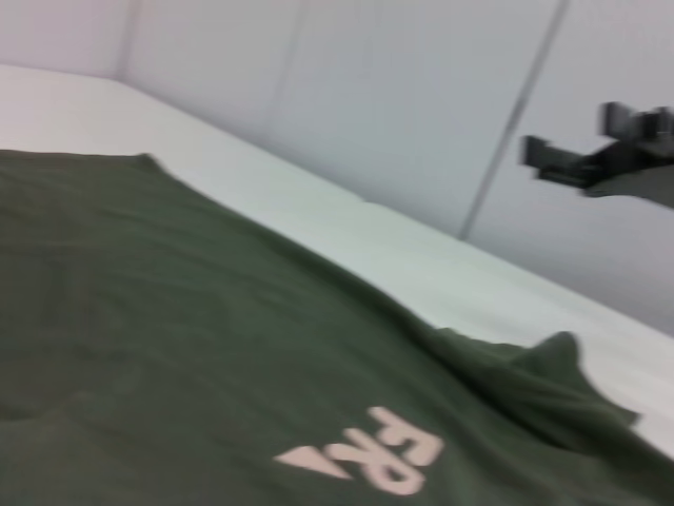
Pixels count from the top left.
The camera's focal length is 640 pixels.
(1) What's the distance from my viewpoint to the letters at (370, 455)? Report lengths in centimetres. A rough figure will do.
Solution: 35cm
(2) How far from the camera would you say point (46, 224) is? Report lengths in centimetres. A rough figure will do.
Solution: 50cm
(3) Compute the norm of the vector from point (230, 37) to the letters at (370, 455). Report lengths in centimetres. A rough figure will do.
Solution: 90cm
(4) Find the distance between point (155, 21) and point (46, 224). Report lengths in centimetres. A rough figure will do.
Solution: 77cm
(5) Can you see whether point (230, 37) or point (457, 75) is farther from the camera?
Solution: point (230, 37)
